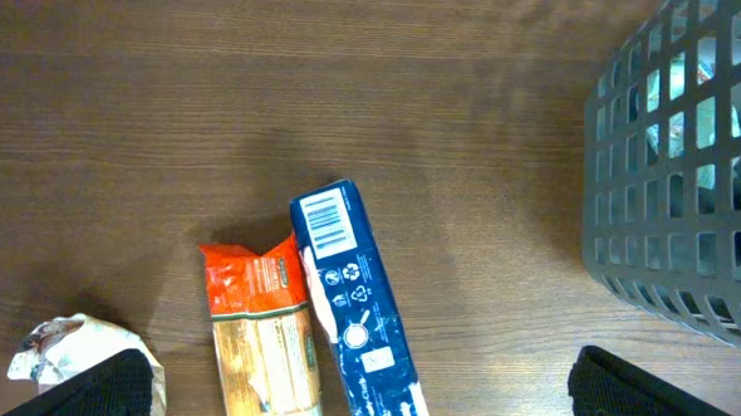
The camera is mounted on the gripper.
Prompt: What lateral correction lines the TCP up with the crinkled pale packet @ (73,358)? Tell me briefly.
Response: I'd say 9.1 inches to the left.

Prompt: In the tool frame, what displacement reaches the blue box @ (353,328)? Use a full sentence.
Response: Shift 0.6 inches to the left, 4.9 inches down and 6.4 inches forward.

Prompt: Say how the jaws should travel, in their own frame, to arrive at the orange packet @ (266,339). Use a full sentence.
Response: It's 3.3 inches to the left, 6.0 inches down and 7.1 inches forward in the gripper's frame.

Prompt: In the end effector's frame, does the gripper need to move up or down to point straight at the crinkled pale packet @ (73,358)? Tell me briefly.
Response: Move down.

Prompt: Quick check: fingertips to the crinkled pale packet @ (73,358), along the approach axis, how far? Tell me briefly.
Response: 6.4 inches from the fingertips.

